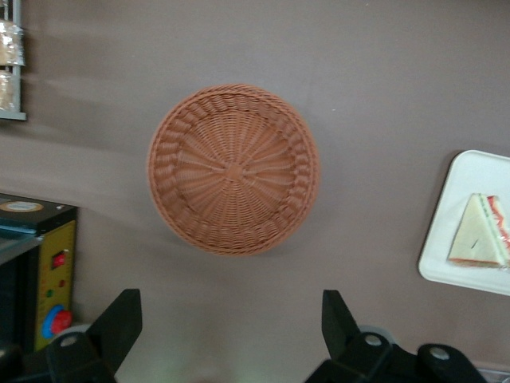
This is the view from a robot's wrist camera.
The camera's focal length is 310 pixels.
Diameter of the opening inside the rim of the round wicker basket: 27.4 centimeters
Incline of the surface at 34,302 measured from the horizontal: 82 degrees
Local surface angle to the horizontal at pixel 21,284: 36 degrees
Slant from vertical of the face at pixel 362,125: 90 degrees
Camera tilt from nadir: 11 degrees
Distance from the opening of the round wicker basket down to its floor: 4.4 centimeters
